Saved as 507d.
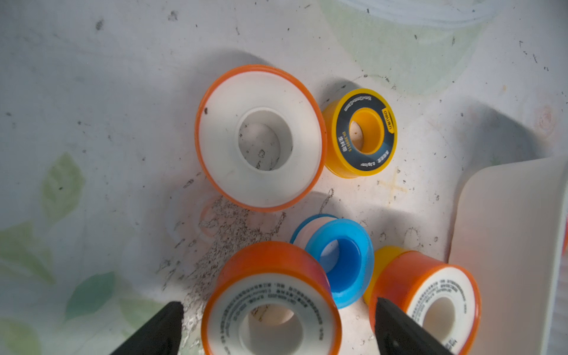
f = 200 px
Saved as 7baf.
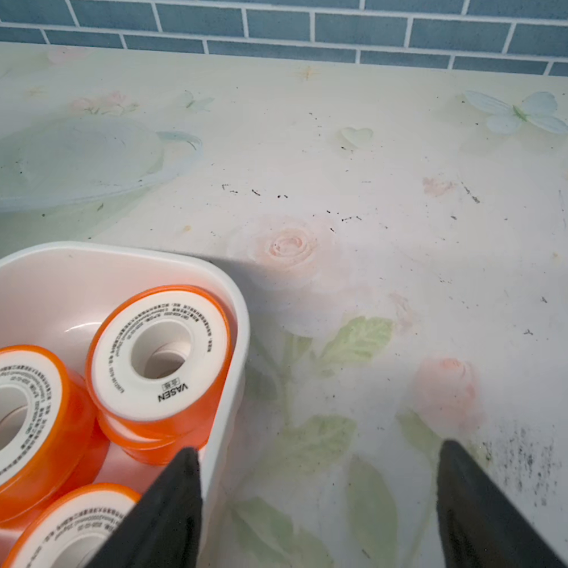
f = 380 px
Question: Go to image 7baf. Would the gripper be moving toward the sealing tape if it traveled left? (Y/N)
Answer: Y

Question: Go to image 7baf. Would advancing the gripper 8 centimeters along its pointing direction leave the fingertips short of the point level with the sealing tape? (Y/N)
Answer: Y

